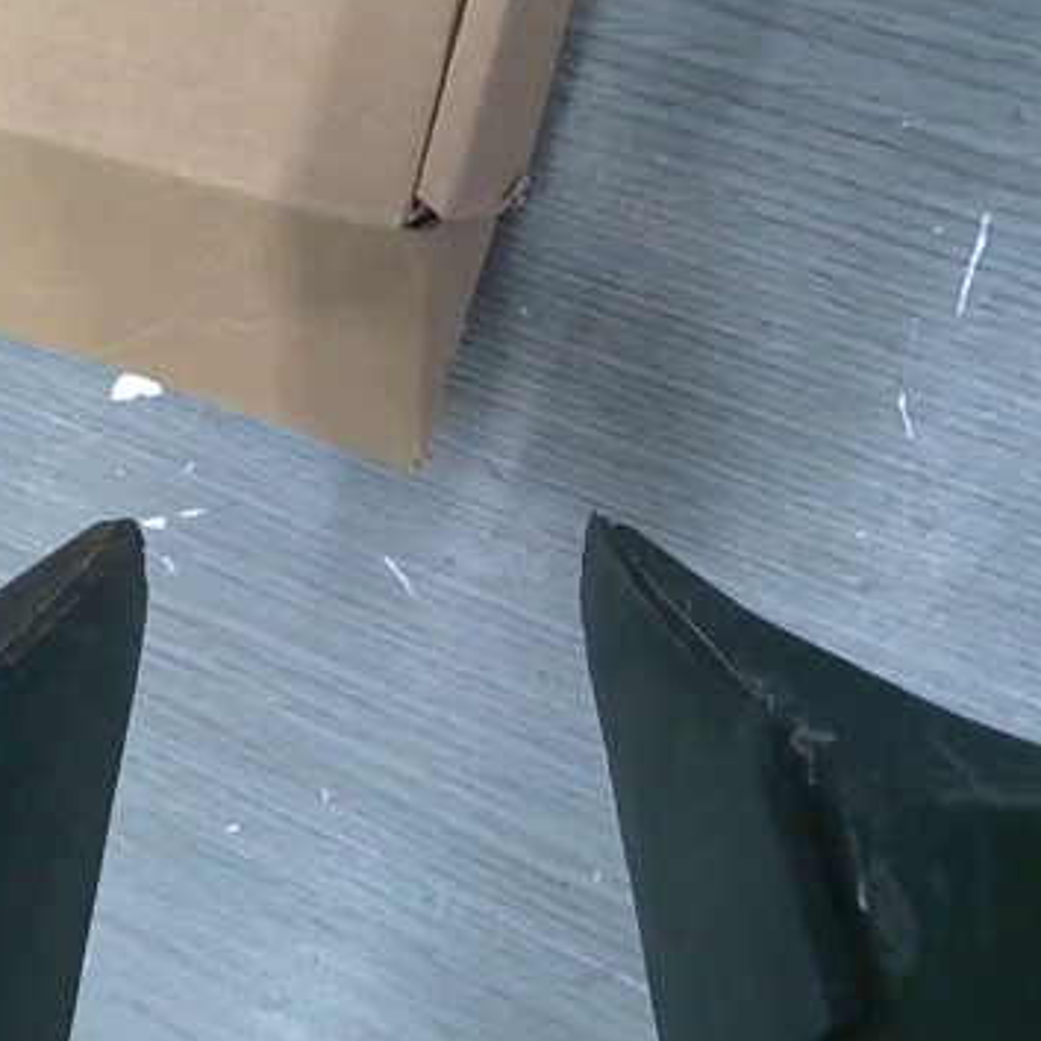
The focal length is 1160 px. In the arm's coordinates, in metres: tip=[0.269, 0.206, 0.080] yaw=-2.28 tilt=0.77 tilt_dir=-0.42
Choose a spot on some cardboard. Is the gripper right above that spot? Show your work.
Cardboard: pixel (113, 22)
Where the gripper would land: (458, 445)
Offset right in the image ≈ -0.023 m
Offset up in the image ≈ 0.063 m
Image right, in the arm's axes = (cos(yaw), sin(yaw)) = (cos(-2.28), sin(-2.28)) = (-0.651, -0.759)
Image up, in the arm's axes = (-sin(yaw), cos(yaw)) = (0.759, -0.651)
Move = offset right * image right + offset up * image up = -0.023 * (-0.651, -0.759) + 0.063 * (0.759, -0.651) = (0.063, -0.024) m
New position = tip + move = (0.269, 0.206) + (0.063, -0.024) = (0.332, 0.182) m
Length of the move = sqrt(0.063^2 + (-0.024)^2) = 0.067 m
Lined up (within 0.02 m)? 0.067 >= 0.02, so no
